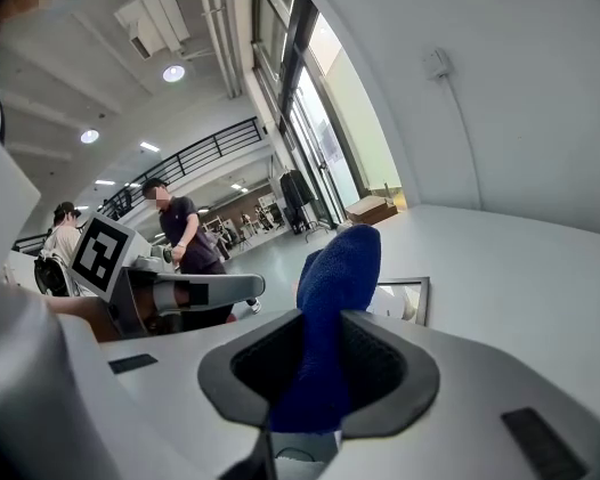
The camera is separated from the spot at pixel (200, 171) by 4.12 meters.
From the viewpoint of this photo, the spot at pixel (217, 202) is 4.95 meters away.
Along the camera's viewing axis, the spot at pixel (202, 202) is 4.87 meters out.
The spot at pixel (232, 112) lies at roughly 3.87 meters from the camera.
